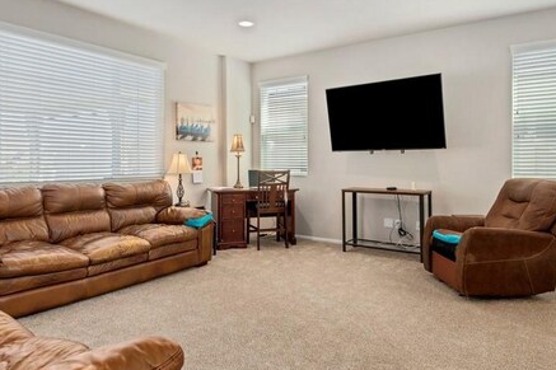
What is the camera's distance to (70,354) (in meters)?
1.58

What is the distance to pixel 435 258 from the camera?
3.93 m

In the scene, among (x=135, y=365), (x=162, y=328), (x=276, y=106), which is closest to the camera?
(x=135, y=365)

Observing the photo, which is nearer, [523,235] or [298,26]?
[523,235]

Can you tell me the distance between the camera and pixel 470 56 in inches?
184

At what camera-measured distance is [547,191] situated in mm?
3495

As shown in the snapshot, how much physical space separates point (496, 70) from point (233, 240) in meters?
3.70

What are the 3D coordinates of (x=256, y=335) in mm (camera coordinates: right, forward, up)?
(-141, 2802, -980)

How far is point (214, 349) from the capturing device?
2.61 meters

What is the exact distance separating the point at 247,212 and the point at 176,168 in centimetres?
110

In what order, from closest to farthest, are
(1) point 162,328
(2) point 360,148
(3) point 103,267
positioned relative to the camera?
1. (1) point 162,328
2. (3) point 103,267
3. (2) point 360,148

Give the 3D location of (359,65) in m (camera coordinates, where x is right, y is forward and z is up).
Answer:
(1.08, 5.48, 1.59)

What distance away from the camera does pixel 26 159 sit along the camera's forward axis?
13.2 feet

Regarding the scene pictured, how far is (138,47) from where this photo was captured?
493cm

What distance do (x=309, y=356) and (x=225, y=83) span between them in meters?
4.43

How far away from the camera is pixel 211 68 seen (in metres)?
5.90

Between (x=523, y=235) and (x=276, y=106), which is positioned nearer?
(x=523, y=235)

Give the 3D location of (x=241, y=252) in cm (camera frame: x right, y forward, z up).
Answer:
(-46, 525, -83)

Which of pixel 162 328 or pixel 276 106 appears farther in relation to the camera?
pixel 276 106

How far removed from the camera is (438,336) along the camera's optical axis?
9.02ft

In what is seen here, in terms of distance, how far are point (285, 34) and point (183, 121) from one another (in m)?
1.72

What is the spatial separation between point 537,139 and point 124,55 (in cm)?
459

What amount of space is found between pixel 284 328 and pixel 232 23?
334 cm
